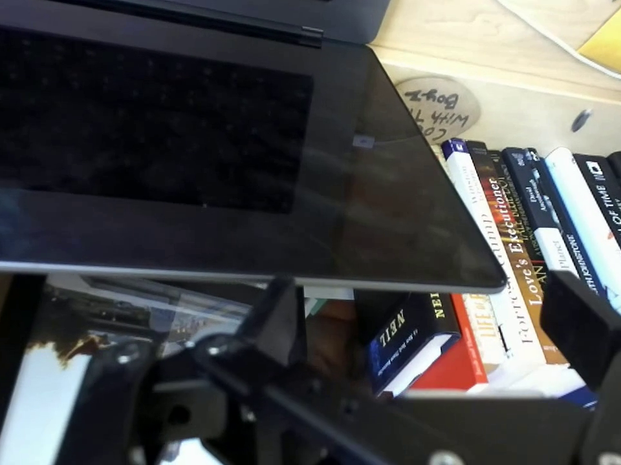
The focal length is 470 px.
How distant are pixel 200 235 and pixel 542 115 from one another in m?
0.36

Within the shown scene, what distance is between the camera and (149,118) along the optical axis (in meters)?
0.22

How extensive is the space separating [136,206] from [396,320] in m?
0.26

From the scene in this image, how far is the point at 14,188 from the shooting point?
166 millimetres

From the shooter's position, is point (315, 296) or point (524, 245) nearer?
point (524, 245)

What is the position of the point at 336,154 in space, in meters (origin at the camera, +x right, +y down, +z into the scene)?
(0.012, -0.037, 0.224)

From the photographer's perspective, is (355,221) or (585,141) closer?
(355,221)

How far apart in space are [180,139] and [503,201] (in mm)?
298

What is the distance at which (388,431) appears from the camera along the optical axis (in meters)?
0.07

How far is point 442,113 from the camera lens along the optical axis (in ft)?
1.32

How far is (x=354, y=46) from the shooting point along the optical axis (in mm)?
346

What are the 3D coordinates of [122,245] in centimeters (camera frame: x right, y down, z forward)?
(-6.0, 0.4, 15.4)

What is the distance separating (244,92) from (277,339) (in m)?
0.17

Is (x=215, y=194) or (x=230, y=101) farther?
(x=230, y=101)

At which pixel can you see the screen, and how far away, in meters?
(132, 130), 0.208 meters

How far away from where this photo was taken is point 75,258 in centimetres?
14.7

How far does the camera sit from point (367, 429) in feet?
0.25

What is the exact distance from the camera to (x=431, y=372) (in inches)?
14.01
